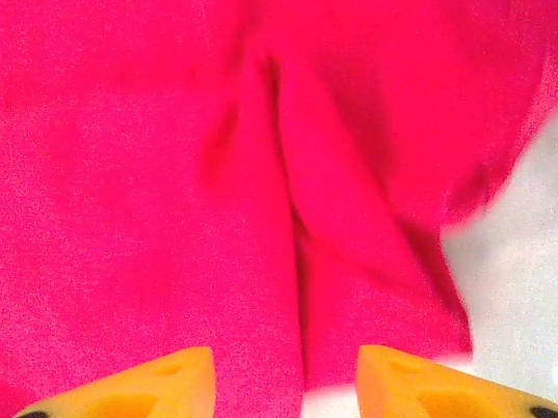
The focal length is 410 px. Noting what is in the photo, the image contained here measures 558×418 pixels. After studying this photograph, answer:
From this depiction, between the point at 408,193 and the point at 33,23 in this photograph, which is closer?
the point at 408,193

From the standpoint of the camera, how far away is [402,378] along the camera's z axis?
7.3cm

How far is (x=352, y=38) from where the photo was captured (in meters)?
0.158

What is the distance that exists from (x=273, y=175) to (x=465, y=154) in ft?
0.243

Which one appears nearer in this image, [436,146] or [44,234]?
[436,146]

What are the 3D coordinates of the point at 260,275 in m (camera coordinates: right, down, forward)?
(-0.008, 0.029, 0.177)

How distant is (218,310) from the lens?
0.188m

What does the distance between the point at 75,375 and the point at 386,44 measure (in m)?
0.227

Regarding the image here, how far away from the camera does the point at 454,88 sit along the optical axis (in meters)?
0.150

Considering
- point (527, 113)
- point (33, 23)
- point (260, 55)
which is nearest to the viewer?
point (527, 113)

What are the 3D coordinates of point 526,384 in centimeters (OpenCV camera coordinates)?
(10.1, 7.2, 16.5)

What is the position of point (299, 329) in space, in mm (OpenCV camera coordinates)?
(9, 54, 182)

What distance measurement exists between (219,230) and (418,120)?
0.311 ft

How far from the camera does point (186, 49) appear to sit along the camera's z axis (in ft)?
0.578

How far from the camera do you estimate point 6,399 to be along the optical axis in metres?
0.236

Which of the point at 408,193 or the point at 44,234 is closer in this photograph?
the point at 408,193

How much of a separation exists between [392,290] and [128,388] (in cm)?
11.9

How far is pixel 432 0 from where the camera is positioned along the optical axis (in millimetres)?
145

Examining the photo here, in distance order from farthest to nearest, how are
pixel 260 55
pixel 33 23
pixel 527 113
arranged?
pixel 33 23 > pixel 260 55 > pixel 527 113

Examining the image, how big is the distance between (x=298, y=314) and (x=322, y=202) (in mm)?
53

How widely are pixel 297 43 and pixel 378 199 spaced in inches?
2.76

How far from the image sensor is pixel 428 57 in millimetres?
150

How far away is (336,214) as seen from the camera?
0.539ft
